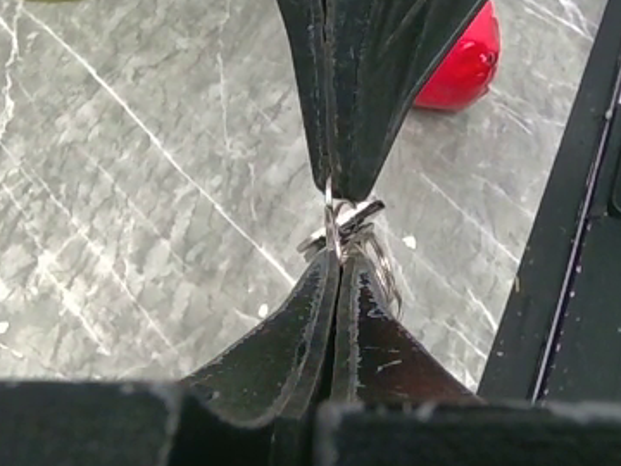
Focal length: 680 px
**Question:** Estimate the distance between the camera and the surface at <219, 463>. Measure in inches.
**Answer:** 1.8 inches

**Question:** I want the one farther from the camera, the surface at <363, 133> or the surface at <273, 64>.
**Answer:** the surface at <273, 64>

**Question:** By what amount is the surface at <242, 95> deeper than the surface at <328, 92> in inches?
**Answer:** 13.6 inches

